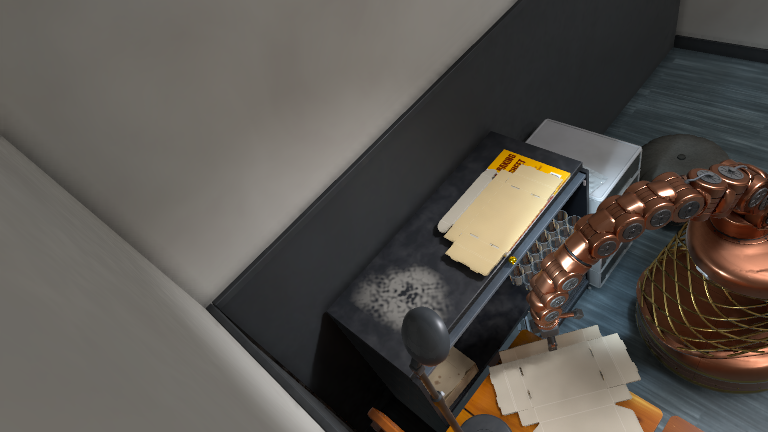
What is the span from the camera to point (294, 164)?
50.95 inches

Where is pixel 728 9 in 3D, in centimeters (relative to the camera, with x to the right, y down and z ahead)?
(177.5, -106.4, 260.1)

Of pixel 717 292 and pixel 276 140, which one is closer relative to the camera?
pixel 276 140

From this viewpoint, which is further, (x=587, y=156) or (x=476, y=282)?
(x=587, y=156)

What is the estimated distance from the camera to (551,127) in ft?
6.58

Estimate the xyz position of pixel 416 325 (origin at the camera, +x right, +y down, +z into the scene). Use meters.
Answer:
(0.064, 0.217, 1.000)

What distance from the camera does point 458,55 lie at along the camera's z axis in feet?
5.22

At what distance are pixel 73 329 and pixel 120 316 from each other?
0.401ft

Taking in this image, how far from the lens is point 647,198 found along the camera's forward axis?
1.19 metres

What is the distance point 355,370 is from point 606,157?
1.20 metres

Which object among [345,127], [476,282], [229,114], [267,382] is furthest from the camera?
[476,282]

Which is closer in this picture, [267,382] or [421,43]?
[267,382]

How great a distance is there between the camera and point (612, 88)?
8.336ft

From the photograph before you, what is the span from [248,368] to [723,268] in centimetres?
129.0

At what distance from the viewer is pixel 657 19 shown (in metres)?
2.61

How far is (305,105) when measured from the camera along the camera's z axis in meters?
1.25

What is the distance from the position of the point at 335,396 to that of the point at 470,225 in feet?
2.66

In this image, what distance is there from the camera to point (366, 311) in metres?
1.53

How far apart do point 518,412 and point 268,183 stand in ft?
3.28

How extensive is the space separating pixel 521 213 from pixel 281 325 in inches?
31.37

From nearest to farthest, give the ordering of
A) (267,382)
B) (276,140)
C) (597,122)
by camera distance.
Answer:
(267,382) → (276,140) → (597,122)

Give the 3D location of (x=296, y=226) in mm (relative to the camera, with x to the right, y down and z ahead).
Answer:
(-235, 28, 1356)

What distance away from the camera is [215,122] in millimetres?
1093
